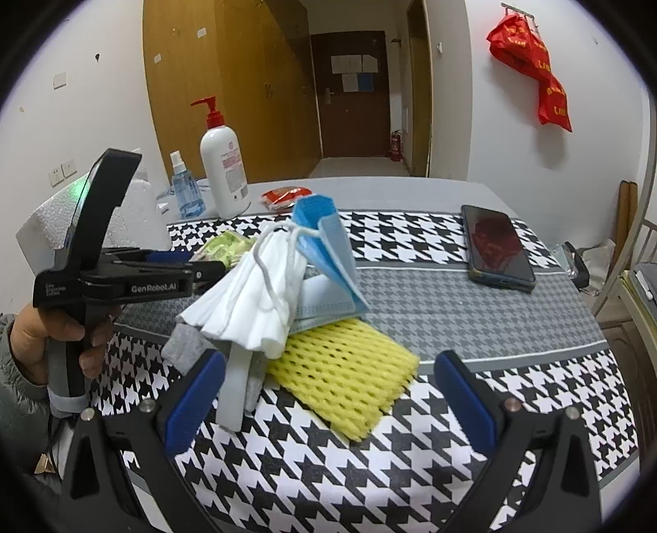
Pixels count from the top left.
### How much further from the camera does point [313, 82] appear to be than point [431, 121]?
Approximately 1224 mm

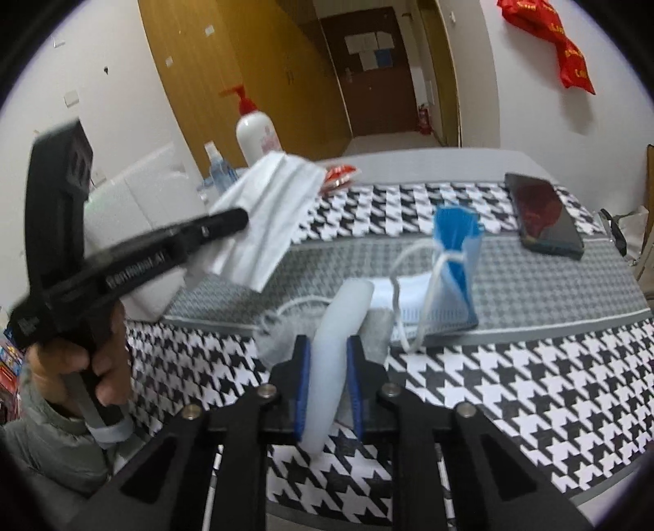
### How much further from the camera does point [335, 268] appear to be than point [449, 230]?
Approximately 124 mm

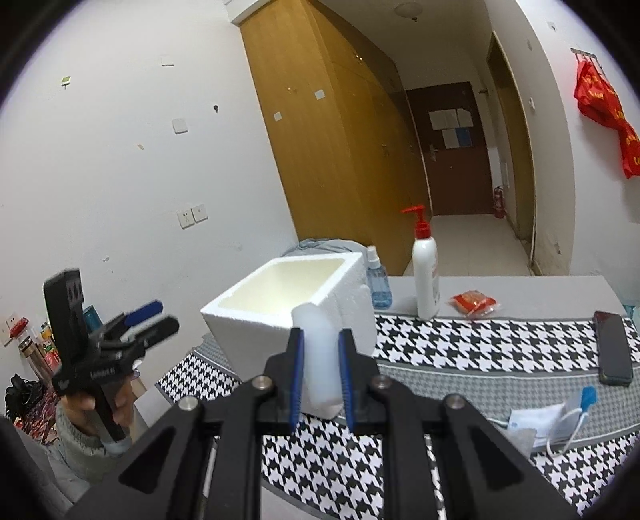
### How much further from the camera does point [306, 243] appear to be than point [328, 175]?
Approximately 302 mm

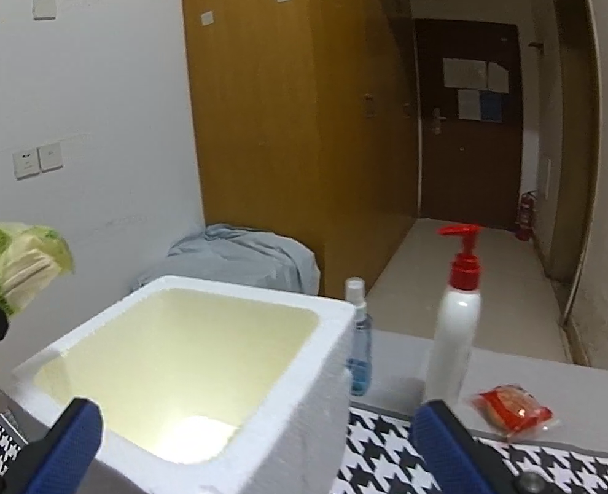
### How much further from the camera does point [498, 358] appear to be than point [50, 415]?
Approximately 287 mm

